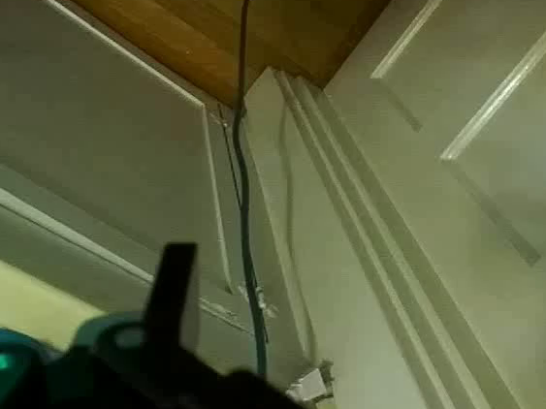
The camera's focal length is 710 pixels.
Depth comparison of the spot at (44, 18) and the spot at (329, 304): the farther is the spot at (44, 18).
The camera is separated from the spot at (283, 65) by 1392 mm.
The distance from the camera to the spot at (456, 349) comes out to 634 mm.
The spot at (369, 174) appears at a camera distance of 980 mm.
The vector from the spot at (284, 212) to the spot at (329, 304) has a length of 239 mm.
Seen from the camera, the spot at (284, 212) lies at a depth of 964 mm.
